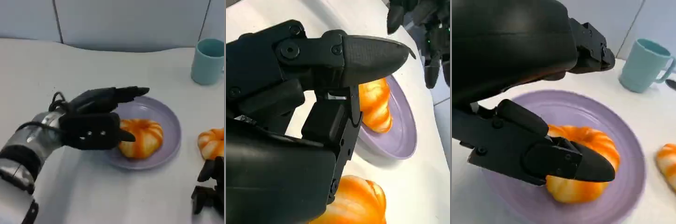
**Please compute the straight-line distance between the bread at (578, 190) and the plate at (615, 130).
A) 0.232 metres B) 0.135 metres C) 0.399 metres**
B) 0.135 metres

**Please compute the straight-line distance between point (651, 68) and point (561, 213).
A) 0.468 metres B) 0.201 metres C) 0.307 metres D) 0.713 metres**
C) 0.307 metres

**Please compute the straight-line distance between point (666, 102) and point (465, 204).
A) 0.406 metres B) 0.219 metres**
A) 0.406 metres

